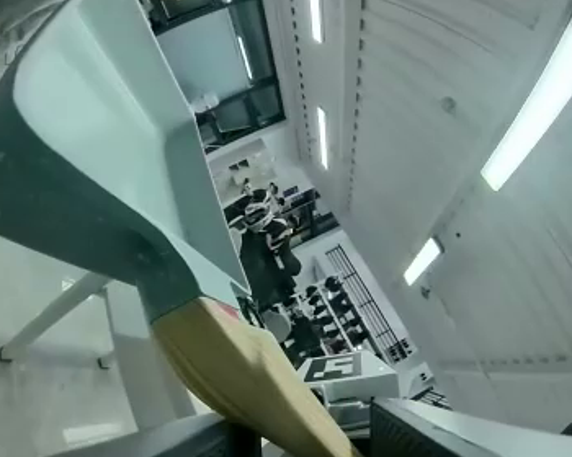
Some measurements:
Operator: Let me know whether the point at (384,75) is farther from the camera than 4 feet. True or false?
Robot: true
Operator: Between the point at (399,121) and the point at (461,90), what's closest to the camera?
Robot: the point at (461,90)
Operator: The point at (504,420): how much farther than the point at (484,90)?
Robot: ~1.8 feet
